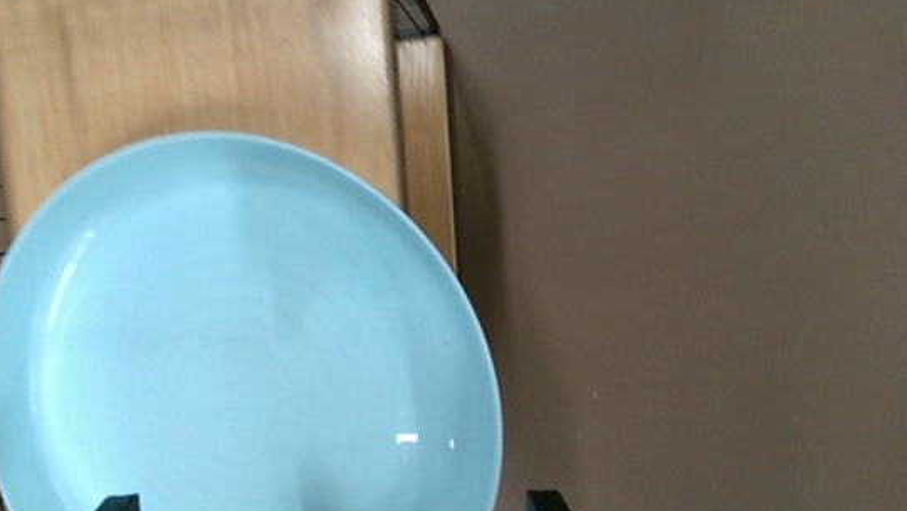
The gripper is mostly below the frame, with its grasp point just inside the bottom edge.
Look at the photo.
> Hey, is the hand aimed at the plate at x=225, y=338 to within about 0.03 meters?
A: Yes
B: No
B: No
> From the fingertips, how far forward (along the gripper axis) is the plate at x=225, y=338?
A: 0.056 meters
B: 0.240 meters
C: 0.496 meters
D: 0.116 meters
A: 0.056 meters
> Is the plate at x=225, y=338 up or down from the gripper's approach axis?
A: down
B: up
B: up
